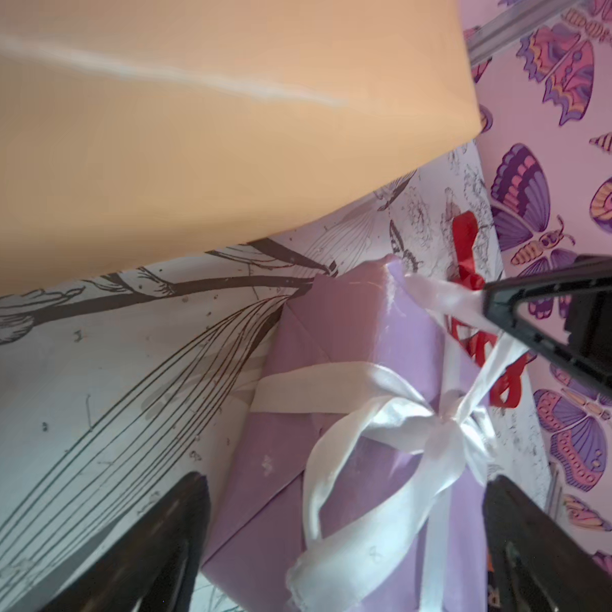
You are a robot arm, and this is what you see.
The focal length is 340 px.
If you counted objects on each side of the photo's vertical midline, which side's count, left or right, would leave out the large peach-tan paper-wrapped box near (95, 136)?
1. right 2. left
1

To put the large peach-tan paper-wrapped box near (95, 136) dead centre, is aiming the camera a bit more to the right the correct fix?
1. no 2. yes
1

